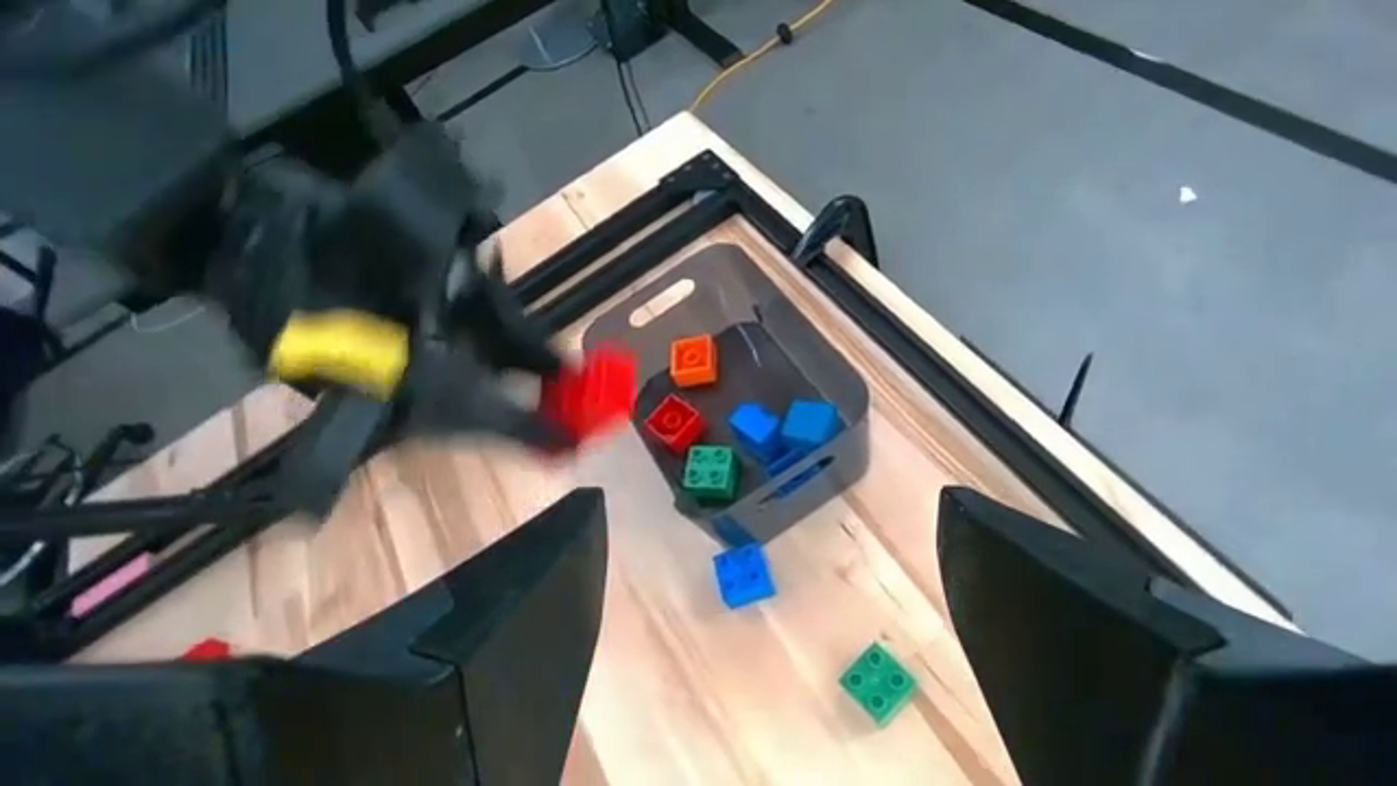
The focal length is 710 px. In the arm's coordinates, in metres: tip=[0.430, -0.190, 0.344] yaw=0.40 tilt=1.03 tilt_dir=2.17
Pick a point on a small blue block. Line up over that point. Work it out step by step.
Small blue block: pixel (745, 575)
Spot straight below the gripper: below the image
Offset right in the image ≈ -0.090 m
Offset up in the image ≈ 0.126 m
Image right, in the arm's axes = (cos(yaw), sin(yaw)) = (cos(0.40), sin(0.40)) = (0.921, 0.389)
Image up, in the arm's axes = (-sin(yaw), cos(yaw)) = (-0.389, 0.921)
Move = offset right * image right + offset up * image up = -0.090 * (0.921, 0.389) + 0.126 * (-0.389, 0.921) = (-0.132, 0.081) m
New position = tip + move = (0.430, -0.190) + (-0.132, 0.081) = (0.298, -0.109) m
Distance to move = sqrt((-0.132)^2 + 0.081^2) = 0.155 m
Lined up before the move (within 0.02 m)? 0.155 >= 0.02, so no
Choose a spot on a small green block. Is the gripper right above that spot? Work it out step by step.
Small green block: pixel (876, 680)
Spot straight below the gripper: below the image
Offset right in the image ≈ -0.018 m
Offset up in the image ≈ 0.058 m
Image right, in the arm's axes = (cos(yaw), sin(yaw)) = (cos(0.40), sin(0.40)) = (0.921, 0.389)
Image up, in the arm's axes = (-sin(yaw), cos(yaw)) = (-0.389, 0.921)
Move = offset right * image right + offset up * image up = -0.018 * (0.921, 0.389) + 0.058 * (-0.389, 0.921) = (-0.039, 0.046) m
New position = tip + move = (0.430, -0.190) + (-0.039, 0.046) = (0.391, -0.144) m
Distance to move = sqrt((-0.039)^2 + 0.046^2) = 0.060 m
Lined up (within 0.02 m)? 0.060 >= 0.02, so no
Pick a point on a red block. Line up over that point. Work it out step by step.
Red block: pixel (677, 424)
Spot straight below the gripper: below the image
Offset right in the image ≈ -0.136 m
Offset up in the image ≈ 0.243 m
Image right, in the arm's axes = (cos(yaw), sin(yaw)) = (cos(0.40), sin(0.40)) = (0.921, 0.389)
Image up, in the arm's axes = (-sin(yaw), cos(yaw)) = (-0.389, 0.921)
Move = offset right * image right + offset up * image up = -0.136 * (0.921, 0.389) + 0.243 * (-0.389, 0.921) = (-0.220, 0.171) m
New position = tip + move = (0.430, -0.190) + (-0.220, 0.171) = (0.210, -0.019) m
Distance to move = sqrt((-0.220)^2 + 0.171^2) = 0.279 m
Lined up before the move (within 0.02 m)? 0.279 >= 0.02, so no
